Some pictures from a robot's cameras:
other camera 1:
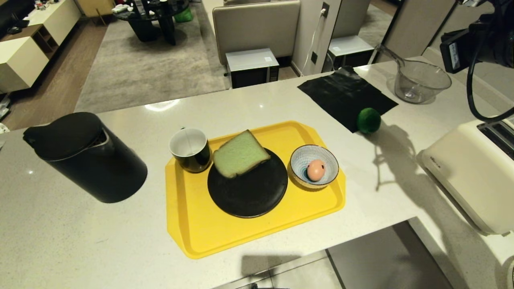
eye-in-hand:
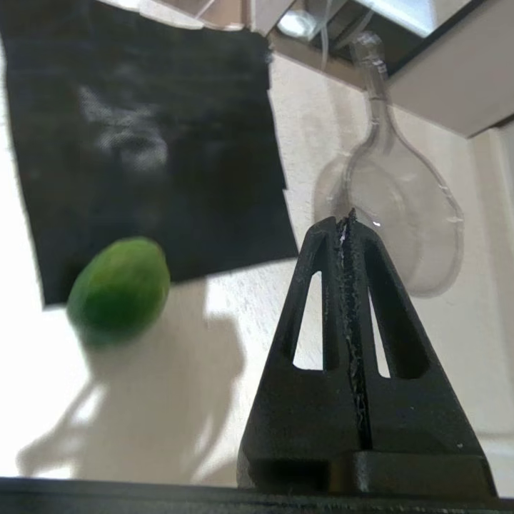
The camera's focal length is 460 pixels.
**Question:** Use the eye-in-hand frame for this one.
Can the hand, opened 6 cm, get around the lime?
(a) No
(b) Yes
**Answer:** a

